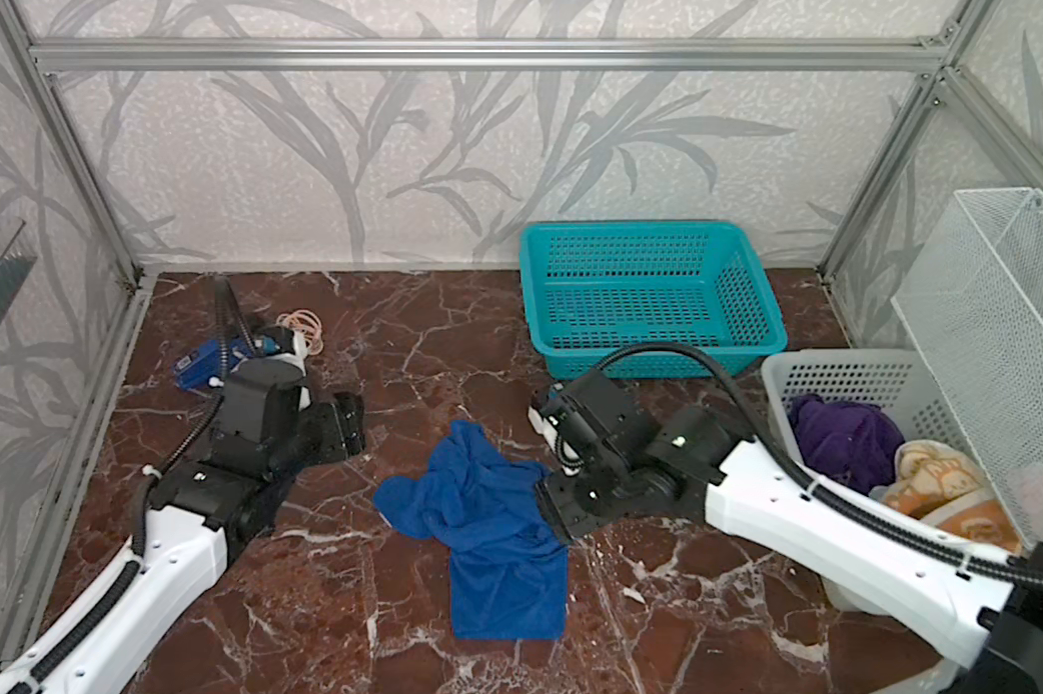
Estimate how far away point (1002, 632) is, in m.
0.414
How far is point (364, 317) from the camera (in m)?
1.189
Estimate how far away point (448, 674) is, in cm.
83.7
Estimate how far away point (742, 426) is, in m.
0.563
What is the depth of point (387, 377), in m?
1.117
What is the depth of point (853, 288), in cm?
125.0
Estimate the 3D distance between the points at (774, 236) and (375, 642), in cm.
91.2
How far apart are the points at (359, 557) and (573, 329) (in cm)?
48.5
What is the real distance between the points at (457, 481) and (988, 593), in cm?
60.0
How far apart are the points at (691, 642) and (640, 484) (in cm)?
40.4
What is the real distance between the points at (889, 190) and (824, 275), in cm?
18.5
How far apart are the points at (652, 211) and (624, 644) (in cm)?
68.2
